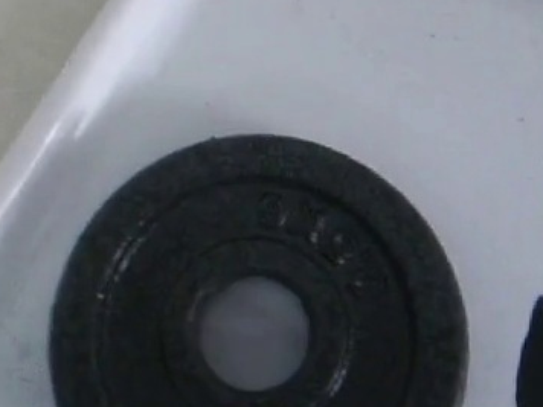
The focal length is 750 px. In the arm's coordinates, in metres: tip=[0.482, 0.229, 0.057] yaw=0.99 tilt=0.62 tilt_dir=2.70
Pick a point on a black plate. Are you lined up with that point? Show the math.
Black plate: pixel (141, 336)
Where the gripper would land, going straight down: (224, 350)
Offset right in the picture ≈ -0.017 m
Offset up in the picture ≈ 0.002 m
Picture right, in the arm's axes = (cos(yaw), sin(yaw)) = (cos(0.99), sin(0.99)) = (0.549, 0.836)
Picture up, in the arm's axes = (-sin(yaw), cos(yaw)) = (-0.836, 0.549)
Move = offset right × picture right + offset up × picture up = -0.017 × (0.549, 0.836) + 0.002 × (-0.836, 0.549) = (-0.011, -0.013) m
New position = tip + move = (0.482, 0.229) + (-0.011, -0.013) = (0.471, 0.216) m
Length of the move = √((-0.011)² + (-0.013)²) = 0.017 m
Lined up (within 0.02 m)? 0.017 < 0.02, so yes
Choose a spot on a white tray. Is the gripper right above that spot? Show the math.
White tray: pixel (368, 16)
Where the gripper would land, going straight down: (224, 350)
Offset right in the picture ≈ 0.035 m
Offset up in the picture ≈ 0.080 m
Picture right, in the arm's axes = (cos(yaw), sin(yaw)) = (cos(0.99), sin(0.99)) = (0.549, 0.836)
Picture up, in the arm's axes = (-sin(yaw), cos(yaw)) = (-0.836, 0.549)
Move = offset right × picture right + offset up × picture up = 0.035 × (0.549, 0.836) + 0.080 × (-0.836, 0.549) = (-0.048, 0.073) m
New position = tip + move = (0.482, 0.229) + (-0.048, 0.073) = (0.434, 0.302) m
Length of the move = √((-0.048)² + 0.073²) = 0.087 m
Lined up (within 0.02 m)? 0.087 ≥ 0.02, so no
